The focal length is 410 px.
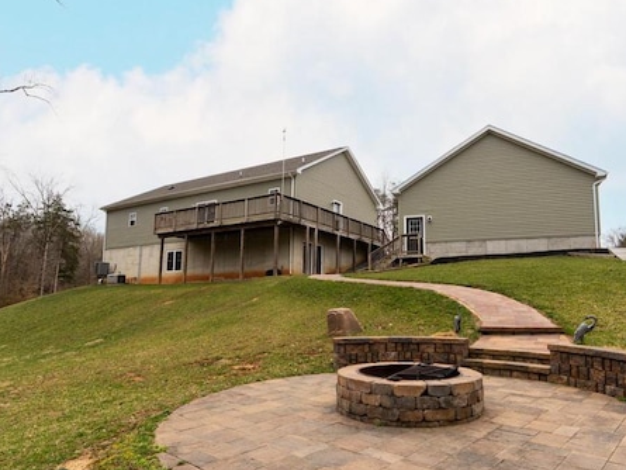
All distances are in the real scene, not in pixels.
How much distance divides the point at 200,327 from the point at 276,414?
8089mm

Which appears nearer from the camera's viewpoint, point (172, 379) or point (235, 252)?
point (172, 379)

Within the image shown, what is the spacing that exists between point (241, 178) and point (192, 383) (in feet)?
62.5

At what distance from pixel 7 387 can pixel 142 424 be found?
5.52 meters

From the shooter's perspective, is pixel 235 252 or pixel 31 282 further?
pixel 31 282

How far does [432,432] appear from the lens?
352 cm

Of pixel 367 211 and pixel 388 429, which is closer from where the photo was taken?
pixel 388 429

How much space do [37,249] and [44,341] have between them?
24196 mm

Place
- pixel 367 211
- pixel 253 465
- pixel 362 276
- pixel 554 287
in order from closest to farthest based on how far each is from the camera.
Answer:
pixel 253 465 → pixel 554 287 → pixel 362 276 → pixel 367 211

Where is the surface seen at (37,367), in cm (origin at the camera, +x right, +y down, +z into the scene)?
(-632, 312, 1002)

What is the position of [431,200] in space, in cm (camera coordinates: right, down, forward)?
(579, -165, 1924)

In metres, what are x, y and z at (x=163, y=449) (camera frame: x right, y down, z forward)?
(-1.21, 1.77, 3.39)

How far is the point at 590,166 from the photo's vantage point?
16.1m

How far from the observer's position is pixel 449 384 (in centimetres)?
374

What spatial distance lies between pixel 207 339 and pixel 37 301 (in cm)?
1619

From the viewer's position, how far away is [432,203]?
19.2 meters

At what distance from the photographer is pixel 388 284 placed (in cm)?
1251

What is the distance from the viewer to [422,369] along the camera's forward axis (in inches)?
177

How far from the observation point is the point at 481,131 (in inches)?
728

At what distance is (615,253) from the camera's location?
15.4 m

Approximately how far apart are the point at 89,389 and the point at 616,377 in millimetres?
7771

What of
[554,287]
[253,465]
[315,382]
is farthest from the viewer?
[554,287]

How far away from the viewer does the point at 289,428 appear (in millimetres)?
3783
